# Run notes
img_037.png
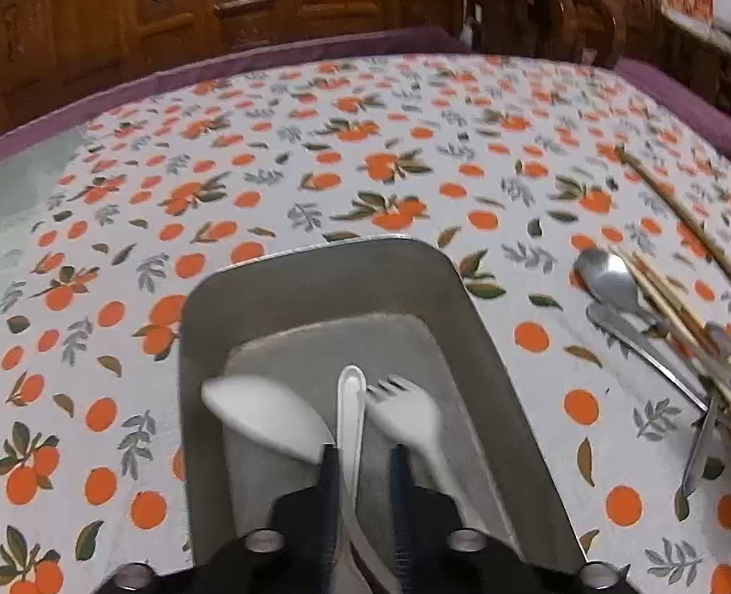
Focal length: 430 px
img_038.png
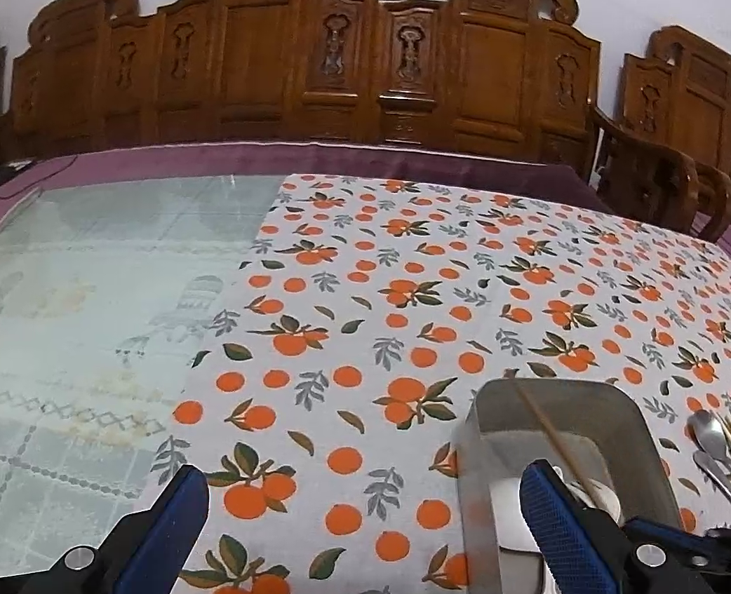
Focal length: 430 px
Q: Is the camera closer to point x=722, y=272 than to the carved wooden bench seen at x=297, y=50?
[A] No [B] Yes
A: B
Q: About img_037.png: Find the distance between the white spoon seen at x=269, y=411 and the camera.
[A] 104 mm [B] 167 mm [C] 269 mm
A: B
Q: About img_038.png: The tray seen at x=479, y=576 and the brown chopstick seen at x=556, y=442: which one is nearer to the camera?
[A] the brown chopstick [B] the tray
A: B
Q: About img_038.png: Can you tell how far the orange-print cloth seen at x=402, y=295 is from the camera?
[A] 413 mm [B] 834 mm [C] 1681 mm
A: A
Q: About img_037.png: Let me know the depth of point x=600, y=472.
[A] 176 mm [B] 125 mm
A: A
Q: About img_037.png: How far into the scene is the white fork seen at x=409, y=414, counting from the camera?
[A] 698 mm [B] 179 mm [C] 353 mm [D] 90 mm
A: B
